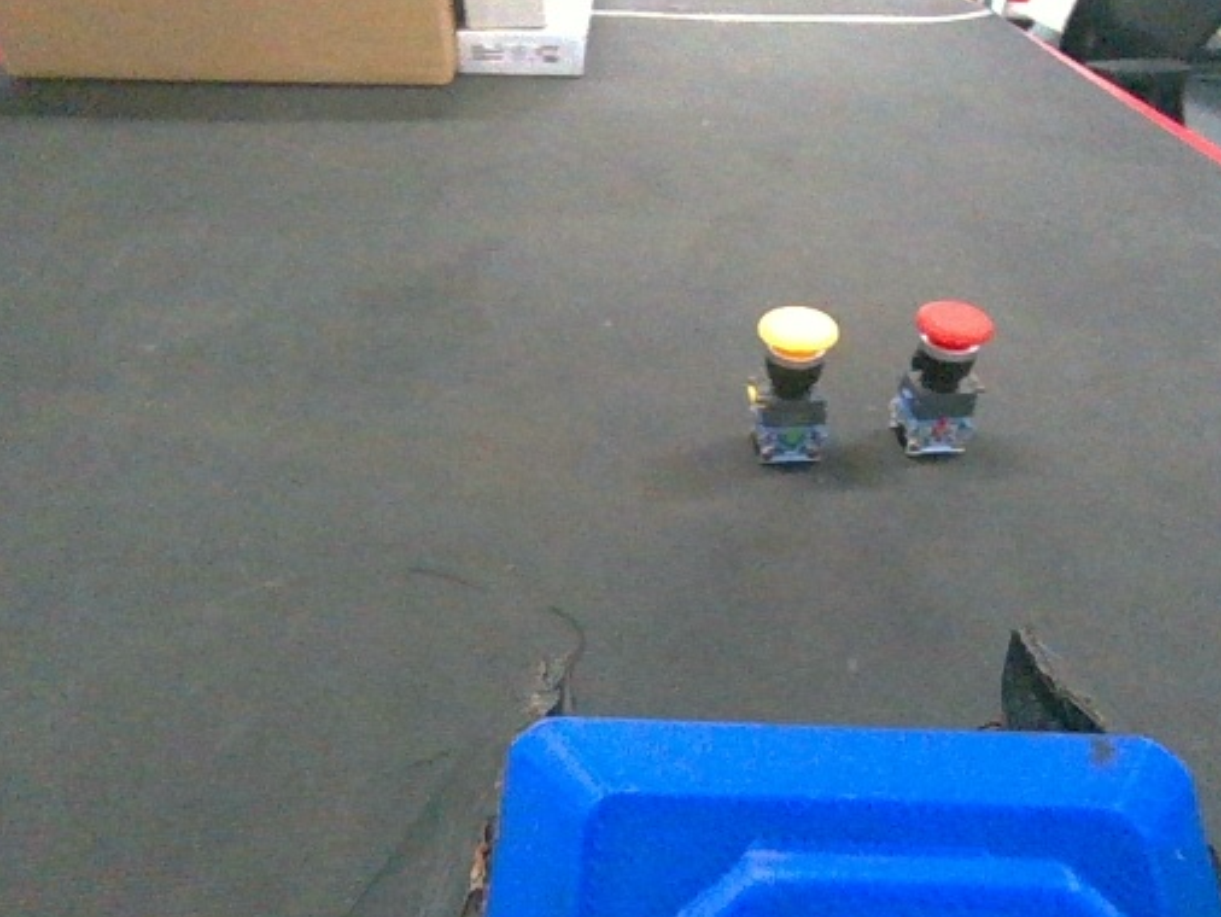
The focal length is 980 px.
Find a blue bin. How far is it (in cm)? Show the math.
Pixel: (700, 874)
Edge pixels: (493, 874), (1212, 874)
Apparent span = 1212 - 493 = 719 px
Real span ≈ 4.8 cm
Depth = focal length × real span / apparent span = 980 × 4.8 / 719 = 6.5 cm
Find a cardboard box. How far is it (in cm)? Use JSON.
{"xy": [548, 51], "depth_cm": 108.0}
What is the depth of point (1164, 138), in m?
1.008
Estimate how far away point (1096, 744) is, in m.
0.072
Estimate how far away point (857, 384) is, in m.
0.588
